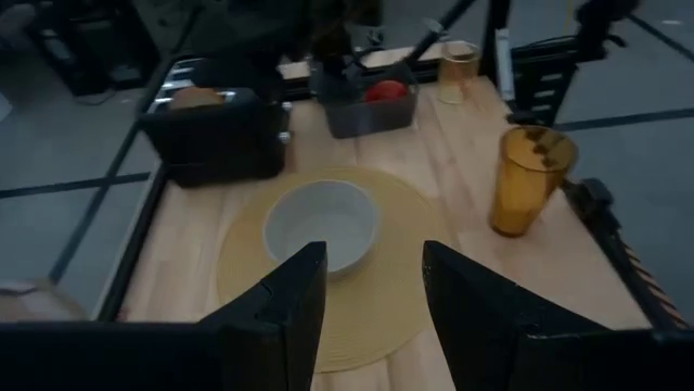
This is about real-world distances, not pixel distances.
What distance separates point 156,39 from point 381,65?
3.335 m

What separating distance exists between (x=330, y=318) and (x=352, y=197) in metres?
0.186

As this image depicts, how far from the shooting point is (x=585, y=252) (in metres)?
0.514

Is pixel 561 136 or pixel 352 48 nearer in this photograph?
pixel 561 136

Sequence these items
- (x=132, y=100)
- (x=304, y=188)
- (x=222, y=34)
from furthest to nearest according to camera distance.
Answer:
(x=132, y=100) > (x=304, y=188) > (x=222, y=34)

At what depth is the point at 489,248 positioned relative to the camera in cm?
53.4

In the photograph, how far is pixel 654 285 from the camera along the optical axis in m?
0.472

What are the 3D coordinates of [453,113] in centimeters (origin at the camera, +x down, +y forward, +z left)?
(-18.5, 76.6, -22.8)

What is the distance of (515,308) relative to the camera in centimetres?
6.5

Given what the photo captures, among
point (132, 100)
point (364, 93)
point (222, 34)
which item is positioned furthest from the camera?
point (132, 100)

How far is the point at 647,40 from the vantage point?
8.026 feet

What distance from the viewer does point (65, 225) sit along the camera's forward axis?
1.877 meters

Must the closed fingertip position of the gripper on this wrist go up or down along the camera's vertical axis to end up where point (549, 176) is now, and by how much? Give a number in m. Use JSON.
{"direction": "up", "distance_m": 0.046}

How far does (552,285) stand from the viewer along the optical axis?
1.594 ft

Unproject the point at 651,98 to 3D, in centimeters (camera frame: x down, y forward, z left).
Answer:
(-58.4, 202.7, -176.1)

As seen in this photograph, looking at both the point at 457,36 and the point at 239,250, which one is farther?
the point at 457,36

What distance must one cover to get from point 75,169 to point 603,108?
323.0cm

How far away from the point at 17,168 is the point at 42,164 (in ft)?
0.509

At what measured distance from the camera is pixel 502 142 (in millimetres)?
460

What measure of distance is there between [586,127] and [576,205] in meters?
1.710

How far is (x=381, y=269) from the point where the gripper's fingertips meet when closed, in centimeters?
42.7

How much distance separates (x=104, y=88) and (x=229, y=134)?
9.835ft

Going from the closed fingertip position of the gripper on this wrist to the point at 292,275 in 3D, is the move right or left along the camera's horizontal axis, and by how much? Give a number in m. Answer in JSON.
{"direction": "left", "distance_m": 0.023}

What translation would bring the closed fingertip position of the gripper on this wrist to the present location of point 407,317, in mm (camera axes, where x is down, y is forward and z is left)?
(142, 364, -68)

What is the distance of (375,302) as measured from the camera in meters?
0.492

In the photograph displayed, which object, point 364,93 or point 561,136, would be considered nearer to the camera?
point 561,136

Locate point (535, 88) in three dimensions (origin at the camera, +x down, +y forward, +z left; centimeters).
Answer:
(-27.5, 87.2, -46.5)
